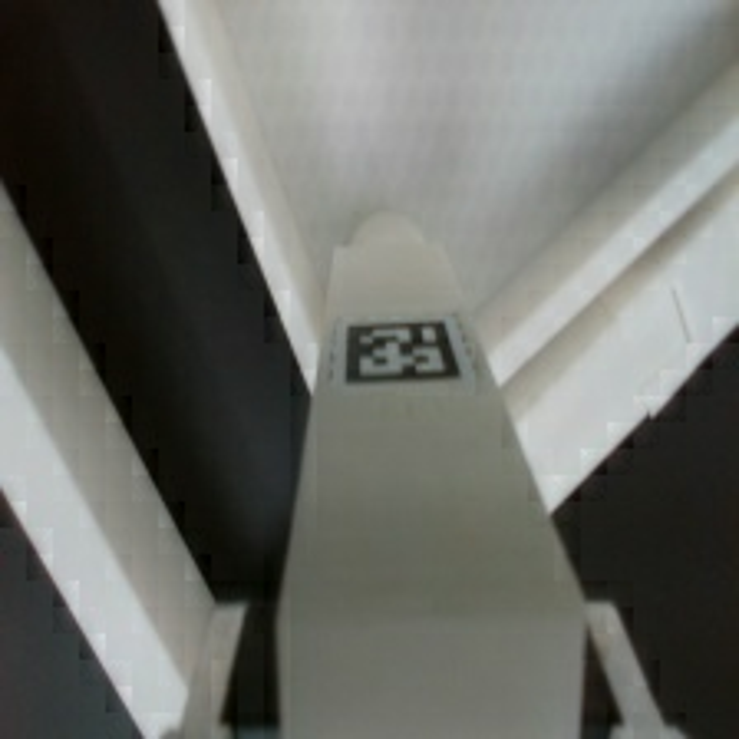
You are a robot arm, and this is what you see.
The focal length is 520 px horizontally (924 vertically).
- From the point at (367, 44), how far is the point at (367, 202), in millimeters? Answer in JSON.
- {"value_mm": 28}
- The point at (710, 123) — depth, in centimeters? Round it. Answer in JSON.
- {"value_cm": 15}
